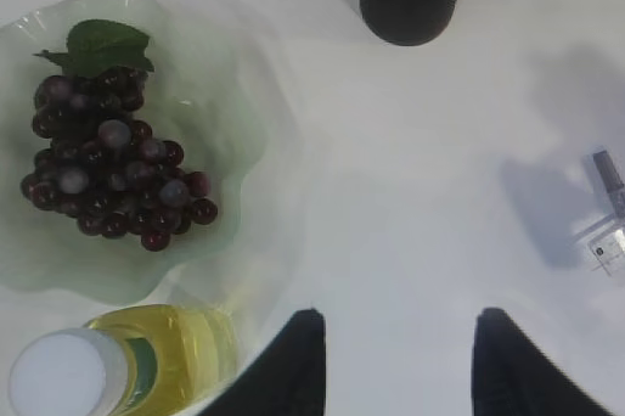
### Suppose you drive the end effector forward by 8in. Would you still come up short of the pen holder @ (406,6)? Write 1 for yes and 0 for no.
1

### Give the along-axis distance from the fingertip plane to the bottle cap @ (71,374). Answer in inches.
about 3.8in

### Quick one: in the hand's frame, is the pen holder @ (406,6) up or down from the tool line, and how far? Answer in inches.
1.7in up

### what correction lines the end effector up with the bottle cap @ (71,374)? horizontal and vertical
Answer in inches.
5.1in left, then 3.2in down

